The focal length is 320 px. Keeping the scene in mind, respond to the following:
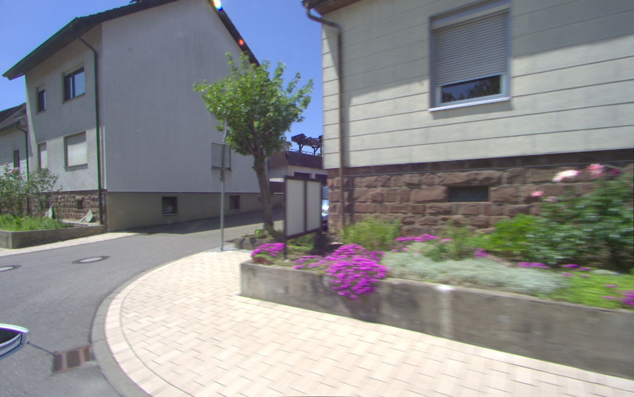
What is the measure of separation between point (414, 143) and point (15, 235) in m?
12.4

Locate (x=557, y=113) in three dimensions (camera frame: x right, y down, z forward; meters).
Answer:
(3.37, -1.22, 4.55)

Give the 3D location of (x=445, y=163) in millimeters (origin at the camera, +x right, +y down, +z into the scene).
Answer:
(2147, -659, 5419)

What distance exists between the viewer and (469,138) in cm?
524

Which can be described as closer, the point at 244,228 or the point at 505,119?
the point at 505,119

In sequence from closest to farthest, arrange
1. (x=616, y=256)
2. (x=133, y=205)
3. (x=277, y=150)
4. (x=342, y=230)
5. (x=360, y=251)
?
(x=616, y=256) → (x=360, y=251) → (x=342, y=230) → (x=277, y=150) → (x=133, y=205)

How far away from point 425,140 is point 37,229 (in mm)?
12615

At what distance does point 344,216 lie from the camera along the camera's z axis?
6455mm

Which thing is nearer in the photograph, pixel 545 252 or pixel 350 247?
pixel 545 252

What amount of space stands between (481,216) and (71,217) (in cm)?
1642

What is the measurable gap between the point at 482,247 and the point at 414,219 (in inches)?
72.8

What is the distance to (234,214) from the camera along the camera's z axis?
17176mm

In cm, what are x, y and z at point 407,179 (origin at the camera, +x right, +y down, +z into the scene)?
(162, -43, 583)

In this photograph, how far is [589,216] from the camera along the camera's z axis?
3.20 meters

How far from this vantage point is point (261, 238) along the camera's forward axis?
26.3ft

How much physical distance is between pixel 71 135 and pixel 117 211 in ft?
15.2

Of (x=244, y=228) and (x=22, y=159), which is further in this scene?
(x=22, y=159)

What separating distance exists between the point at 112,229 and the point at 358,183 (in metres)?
10.8

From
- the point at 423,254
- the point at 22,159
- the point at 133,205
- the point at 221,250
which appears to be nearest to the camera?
the point at 423,254

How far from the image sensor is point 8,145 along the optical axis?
19.4 meters

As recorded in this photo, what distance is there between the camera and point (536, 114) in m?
4.73

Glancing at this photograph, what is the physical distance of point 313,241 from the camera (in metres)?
5.59

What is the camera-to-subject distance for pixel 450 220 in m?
4.46
